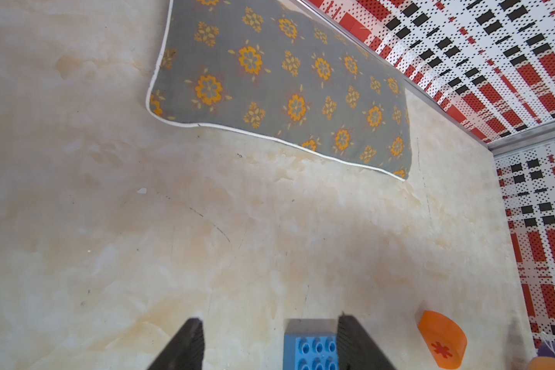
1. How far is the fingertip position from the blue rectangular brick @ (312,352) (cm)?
approximately 18.1 cm
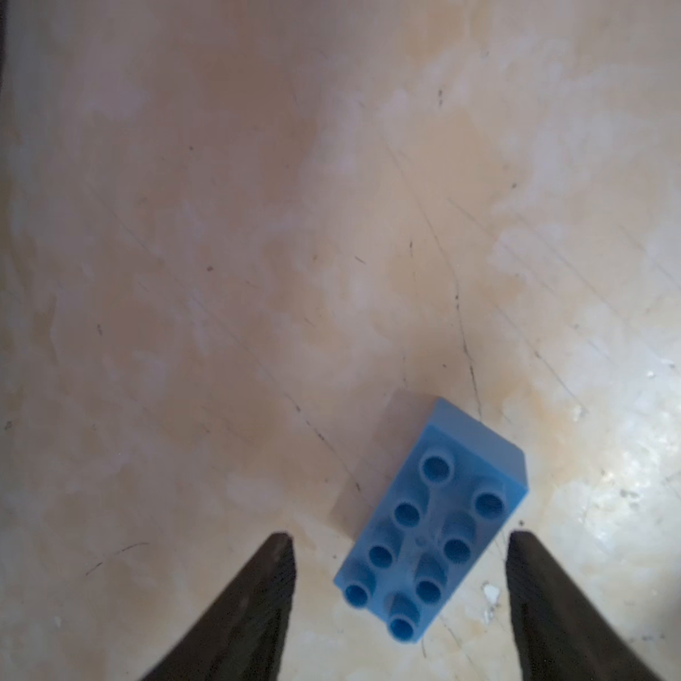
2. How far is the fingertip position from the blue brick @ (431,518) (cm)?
approximately 1.7 cm
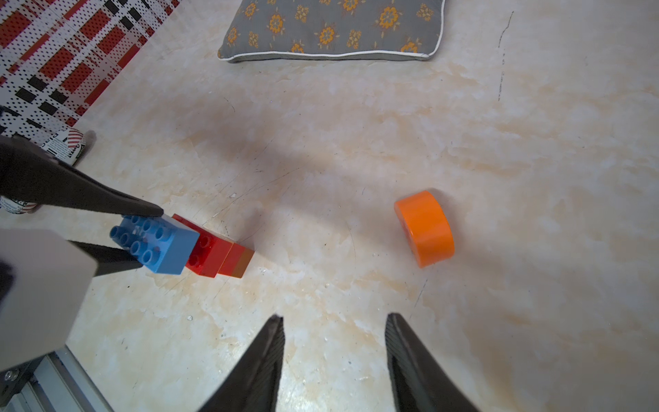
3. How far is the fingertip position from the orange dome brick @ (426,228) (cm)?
approximately 13.6 cm
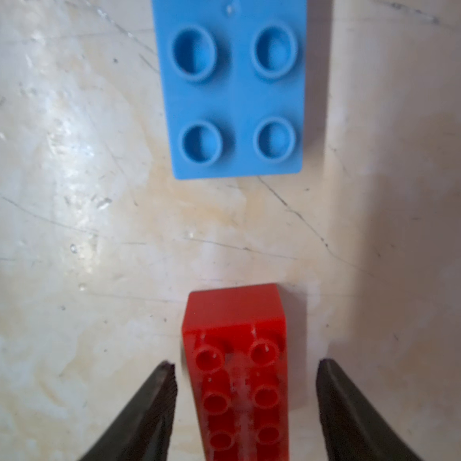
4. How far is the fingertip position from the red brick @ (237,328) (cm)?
approximately 3.0 cm
